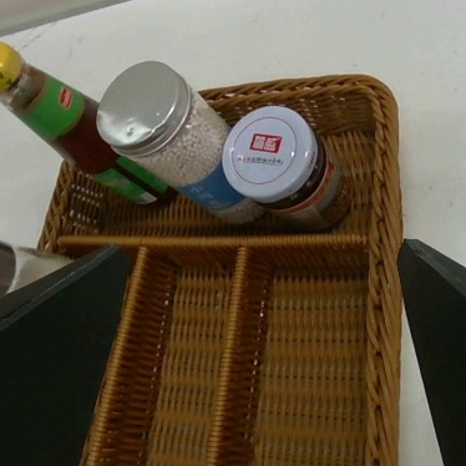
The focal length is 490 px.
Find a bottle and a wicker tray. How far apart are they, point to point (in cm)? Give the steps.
Bottle: pixel (60, 114), depth: about 32.6 cm
Wicker tray: pixel (254, 366), depth: about 33.9 cm
Gap across the image: about 21.6 cm
Depth gap = 33.9 - 32.6 = 1.3 cm
Straight-line distance = sqrt(gap across the image^2 + depth gap^2) = sqrt(21.6^2 + 1.3^2) = 21.6 cm
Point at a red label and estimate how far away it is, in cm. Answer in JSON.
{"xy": [263, 142], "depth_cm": 30.8}
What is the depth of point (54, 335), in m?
0.102
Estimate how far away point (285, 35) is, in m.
0.484
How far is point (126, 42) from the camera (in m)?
0.573
